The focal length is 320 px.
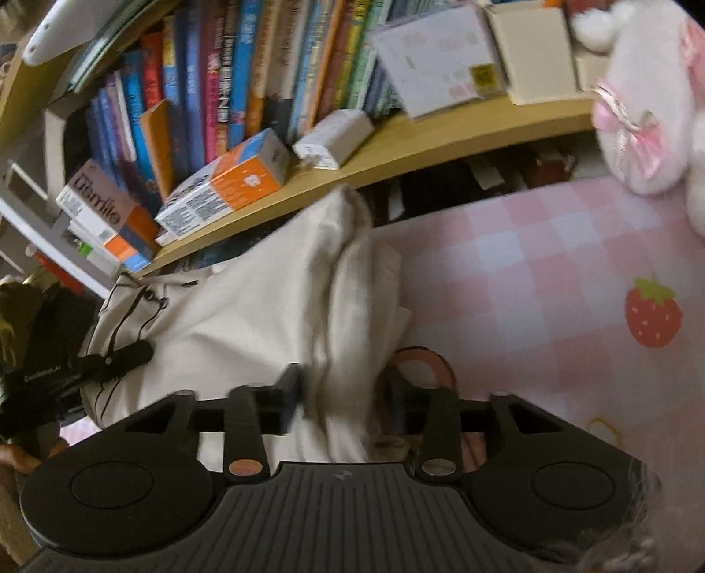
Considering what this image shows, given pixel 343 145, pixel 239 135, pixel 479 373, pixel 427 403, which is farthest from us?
pixel 239 135

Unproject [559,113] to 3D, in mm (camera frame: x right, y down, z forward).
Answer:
(148, -122, 161)

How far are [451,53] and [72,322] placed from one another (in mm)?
695

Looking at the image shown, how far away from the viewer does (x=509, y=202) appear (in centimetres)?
19.2

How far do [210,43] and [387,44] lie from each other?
0.145m

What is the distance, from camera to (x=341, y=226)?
0.484 ft

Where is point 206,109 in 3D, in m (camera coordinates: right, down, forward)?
(-0.124, -0.171, 0.254)

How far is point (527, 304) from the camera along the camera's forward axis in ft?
0.499

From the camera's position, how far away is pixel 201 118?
0.263 m

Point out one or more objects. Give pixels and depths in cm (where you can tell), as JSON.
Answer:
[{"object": "pink checked table", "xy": [528, 273], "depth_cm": 16.0}, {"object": "white box", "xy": [334, 139], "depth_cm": 22.6}, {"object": "wooden shelf", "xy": [440, 136], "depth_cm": 20.5}, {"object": "pink plush toy", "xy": [643, 105]}]

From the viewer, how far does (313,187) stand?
0.801 ft

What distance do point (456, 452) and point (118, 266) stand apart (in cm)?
49.9

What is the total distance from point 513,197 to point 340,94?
159mm

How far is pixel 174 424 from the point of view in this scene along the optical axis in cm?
6.8

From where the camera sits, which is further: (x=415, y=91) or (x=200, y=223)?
(x=200, y=223)

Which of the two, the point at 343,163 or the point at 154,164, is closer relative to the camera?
the point at 343,163

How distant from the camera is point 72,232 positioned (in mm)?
346

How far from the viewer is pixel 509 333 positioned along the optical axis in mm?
149
